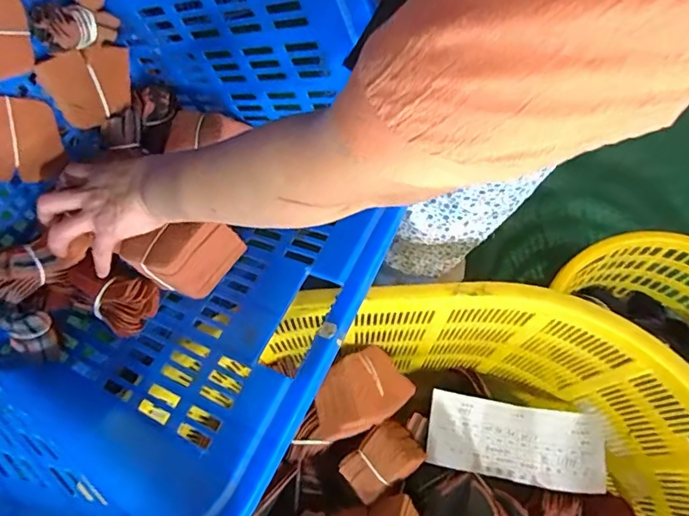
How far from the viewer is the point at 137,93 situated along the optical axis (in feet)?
1.845

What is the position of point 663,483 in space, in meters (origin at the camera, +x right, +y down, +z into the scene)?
(0.349, 0.248, 0.588)

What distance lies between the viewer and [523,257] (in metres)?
1.247

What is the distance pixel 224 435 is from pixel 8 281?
0.254 metres

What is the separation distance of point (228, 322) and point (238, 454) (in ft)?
0.435

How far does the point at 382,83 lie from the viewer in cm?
20.8

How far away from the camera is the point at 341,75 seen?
0.474 meters

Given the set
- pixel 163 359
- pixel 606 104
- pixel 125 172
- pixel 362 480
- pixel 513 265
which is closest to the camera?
pixel 606 104

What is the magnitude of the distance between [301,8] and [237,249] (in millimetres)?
252

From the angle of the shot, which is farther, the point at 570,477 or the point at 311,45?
the point at 570,477

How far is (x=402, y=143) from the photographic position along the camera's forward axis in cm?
21.7

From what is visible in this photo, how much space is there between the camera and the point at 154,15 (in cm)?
49.3

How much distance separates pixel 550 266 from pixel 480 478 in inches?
27.40

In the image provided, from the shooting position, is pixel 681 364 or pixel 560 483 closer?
pixel 681 364

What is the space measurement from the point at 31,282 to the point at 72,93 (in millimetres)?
203

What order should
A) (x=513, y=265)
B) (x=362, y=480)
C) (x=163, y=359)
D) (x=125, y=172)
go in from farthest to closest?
(x=513, y=265) > (x=362, y=480) > (x=163, y=359) > (x=125, y=172)

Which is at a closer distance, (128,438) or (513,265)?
(128,438)

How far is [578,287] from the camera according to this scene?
1.065 m

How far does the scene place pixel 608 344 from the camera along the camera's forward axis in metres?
0.552

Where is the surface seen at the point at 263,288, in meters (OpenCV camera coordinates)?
(-0.087, 0.031, 0.526)

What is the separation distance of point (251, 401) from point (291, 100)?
309 millimetres

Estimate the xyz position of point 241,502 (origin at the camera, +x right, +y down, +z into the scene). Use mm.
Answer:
(-86, 201, 419)

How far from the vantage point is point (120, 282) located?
51.3cm
